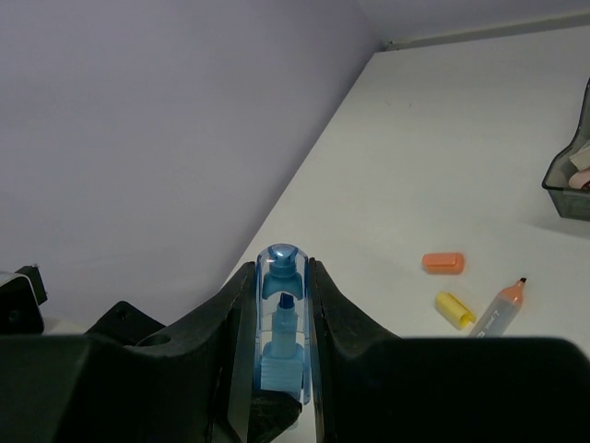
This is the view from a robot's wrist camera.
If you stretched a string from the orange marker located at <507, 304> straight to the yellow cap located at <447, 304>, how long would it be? About 0.057 m, straight-line.
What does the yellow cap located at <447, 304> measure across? Roughly 0.024 m.
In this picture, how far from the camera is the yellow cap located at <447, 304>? Roughly 0.391 m from the viewpoint.
